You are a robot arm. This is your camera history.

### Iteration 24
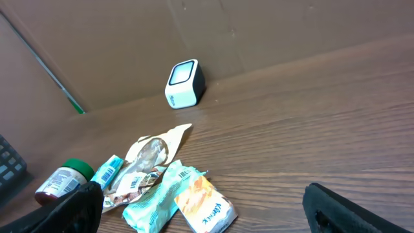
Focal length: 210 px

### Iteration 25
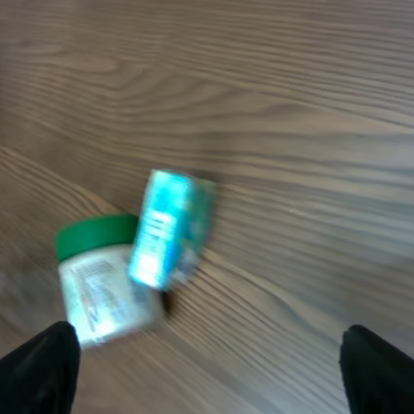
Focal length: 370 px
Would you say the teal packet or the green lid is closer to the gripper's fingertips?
teal packet
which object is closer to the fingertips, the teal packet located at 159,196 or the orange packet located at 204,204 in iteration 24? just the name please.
orange packet
